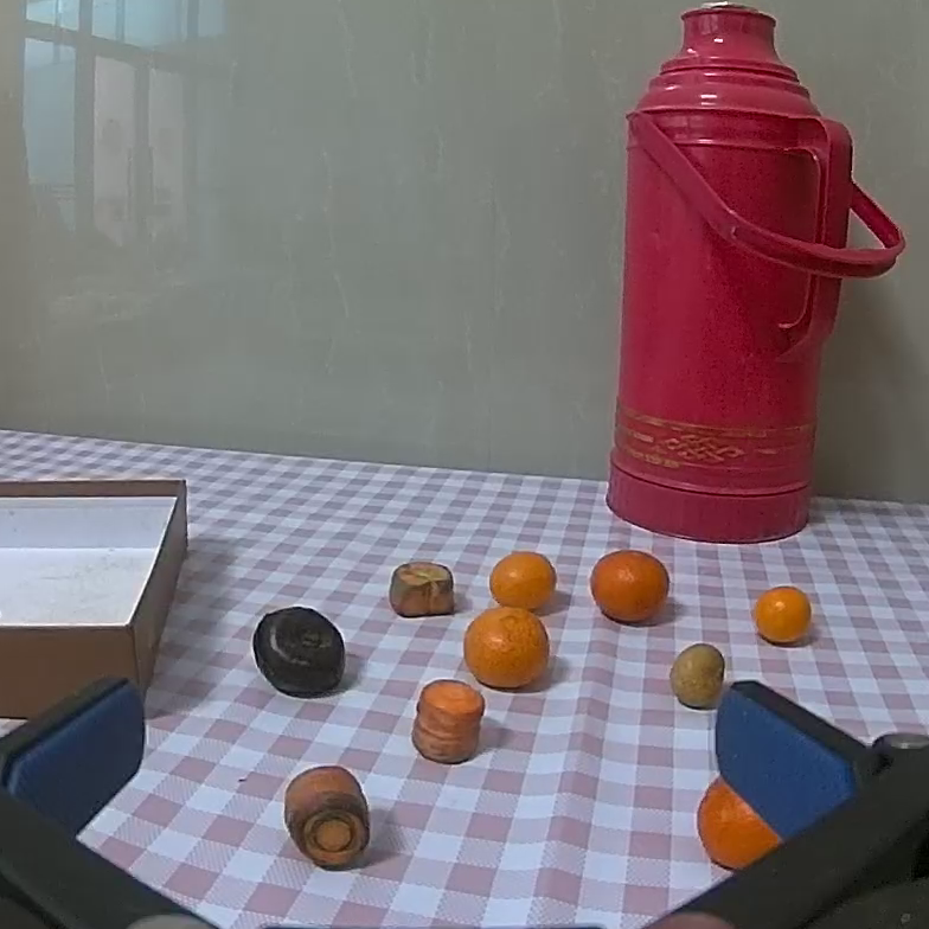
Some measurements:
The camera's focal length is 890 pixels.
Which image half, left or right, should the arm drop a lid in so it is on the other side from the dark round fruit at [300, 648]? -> Right
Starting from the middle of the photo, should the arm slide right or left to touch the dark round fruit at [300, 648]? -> Left
